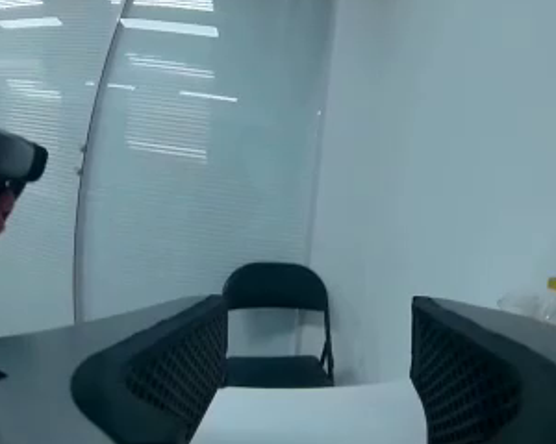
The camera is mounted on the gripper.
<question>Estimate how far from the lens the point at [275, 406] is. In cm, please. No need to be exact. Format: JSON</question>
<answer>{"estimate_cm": 47}</answer>
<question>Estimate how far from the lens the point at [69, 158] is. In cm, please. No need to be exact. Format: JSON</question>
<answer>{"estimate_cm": 129}</answer>
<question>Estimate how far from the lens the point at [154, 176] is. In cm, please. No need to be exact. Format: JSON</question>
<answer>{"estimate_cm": 132}</answer>
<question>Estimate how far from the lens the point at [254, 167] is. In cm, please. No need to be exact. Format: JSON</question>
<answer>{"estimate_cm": 133}</answer>
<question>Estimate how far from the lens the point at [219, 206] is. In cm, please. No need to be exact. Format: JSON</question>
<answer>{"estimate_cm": 135}</answer>
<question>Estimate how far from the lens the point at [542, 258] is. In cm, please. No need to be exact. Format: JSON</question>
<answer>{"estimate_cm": 39}</answer>
